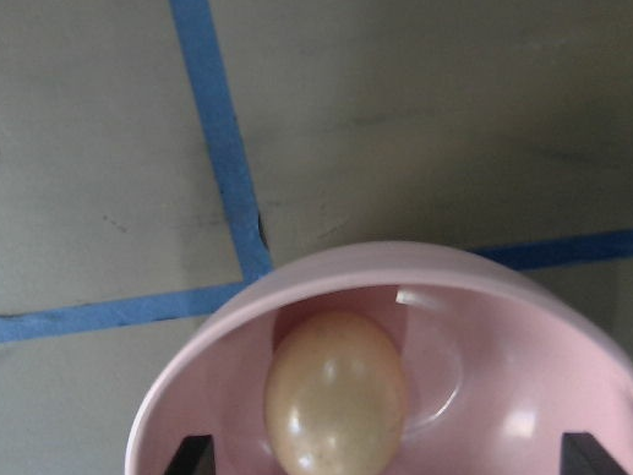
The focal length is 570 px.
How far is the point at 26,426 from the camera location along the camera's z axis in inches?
8.33

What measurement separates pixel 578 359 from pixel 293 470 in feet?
0.29

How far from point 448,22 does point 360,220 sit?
6.0 cm

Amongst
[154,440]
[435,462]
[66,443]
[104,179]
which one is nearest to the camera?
[154,440]

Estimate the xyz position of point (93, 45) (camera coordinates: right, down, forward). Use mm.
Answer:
(-59, -51, 154)

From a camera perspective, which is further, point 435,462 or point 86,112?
point 435,462

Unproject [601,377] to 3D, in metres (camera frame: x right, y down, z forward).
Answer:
(0.072, 0.035, 0.139)

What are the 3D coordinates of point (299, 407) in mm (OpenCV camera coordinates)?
(-5, 48, 161)

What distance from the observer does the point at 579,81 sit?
0.496ft

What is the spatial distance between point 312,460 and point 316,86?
10.6cm

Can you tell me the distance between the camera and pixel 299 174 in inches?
6.50

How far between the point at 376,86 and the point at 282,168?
3.5cm

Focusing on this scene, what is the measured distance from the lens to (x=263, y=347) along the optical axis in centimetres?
17.4

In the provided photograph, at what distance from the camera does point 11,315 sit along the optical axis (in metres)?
0.19

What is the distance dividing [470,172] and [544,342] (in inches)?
2.05

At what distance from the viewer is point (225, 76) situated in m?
0.15

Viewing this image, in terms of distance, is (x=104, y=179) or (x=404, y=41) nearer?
(x=404, y=41)

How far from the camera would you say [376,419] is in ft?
0.53

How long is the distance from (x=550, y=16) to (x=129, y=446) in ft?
0.50

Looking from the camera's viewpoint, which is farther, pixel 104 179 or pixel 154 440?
pixel 104 179

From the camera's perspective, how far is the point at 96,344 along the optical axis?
7.63 inches

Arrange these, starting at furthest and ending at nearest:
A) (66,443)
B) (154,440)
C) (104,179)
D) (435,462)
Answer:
(66,443)
(435,462)
(104,179)
(154,440)

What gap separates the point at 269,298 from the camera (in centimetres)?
11.7
